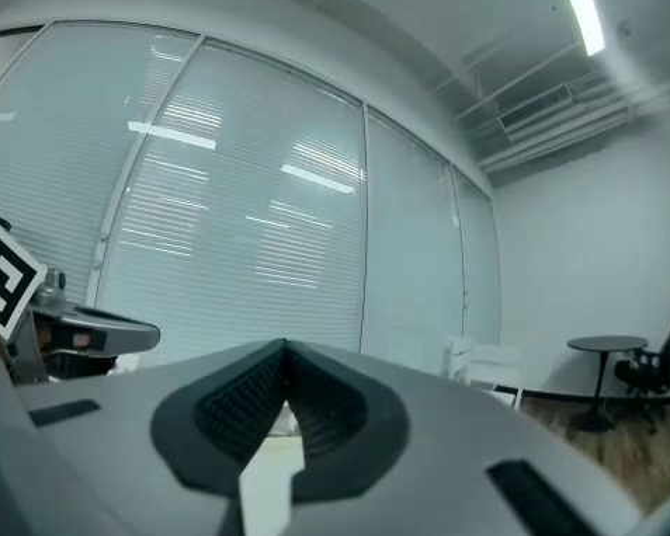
the point at (145, 278) distance to camera: 52.5 cm
camera range to the point at (490, 185): 233.6 cm
the point at (250, 156) or the point at (322, 55) farther away: the point at (322, 55)
more distant of the point at (165, 62) / the point at (431, 242): the point at (431, 242)
the point at (149, 94) distance to camera: 48.1 cm
